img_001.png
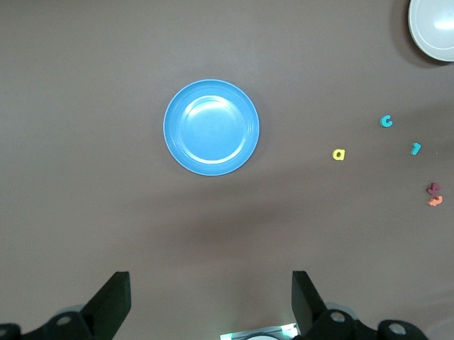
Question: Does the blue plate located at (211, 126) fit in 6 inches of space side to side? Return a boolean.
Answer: false

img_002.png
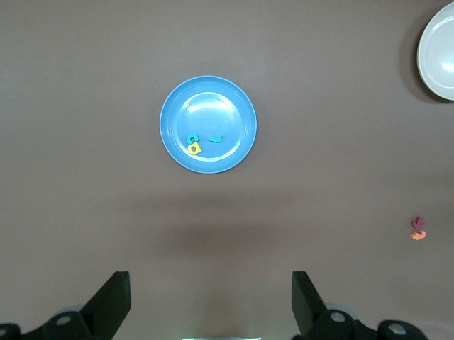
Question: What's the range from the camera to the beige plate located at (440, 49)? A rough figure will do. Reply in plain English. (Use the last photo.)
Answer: The beige plate located at (440, 49) has a depth from the camera of 22 inches.

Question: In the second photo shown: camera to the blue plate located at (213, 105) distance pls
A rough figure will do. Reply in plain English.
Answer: The blue plate located at (213, 105) is at a depth of 23 inches.

